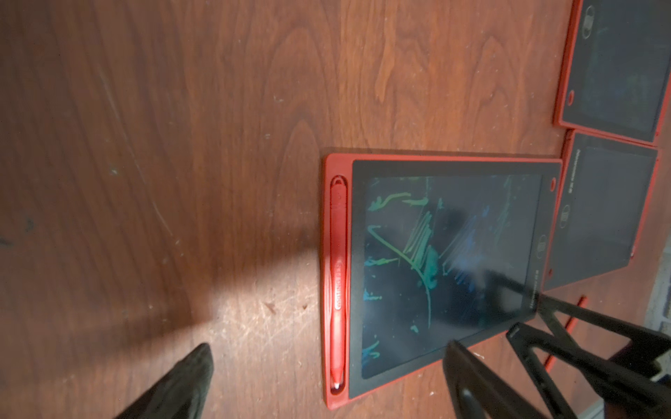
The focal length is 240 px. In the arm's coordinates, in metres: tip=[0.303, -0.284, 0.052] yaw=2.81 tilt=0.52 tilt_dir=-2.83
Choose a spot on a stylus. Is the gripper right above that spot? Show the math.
Stylus: pixel (337, 282)
Spot straight below the gripper: (303, 304)
Offset right in the image ≈ 0.018 m
Offset up in the image ≈ 0.008 m
Image right, in the arm's axes = (cos(yaw), sin(yaw)) = (cos(2.81), sin(2.81)) = (-0.946, 0.326)
Image up, in the arm's axes = (-sin(yaw), cos(yaw)) = (-0.326, -0.946)
Move = offset right × image right + offset up × image up = 0.018 × (-0.946, 0.326) + 0.008 × (-0.326, -0.946) = (-0.020, -0.002) m
Goal = tip + move = (0.303, -0.284) + (-0.020, -0.002) = (0.283, -0.286) m
Length of the move = √((-0.020)² + (-0.002)²) = 0.02010 m
Lined up (within 0.02 m)? 0.02010 ≥ 0.02, so no
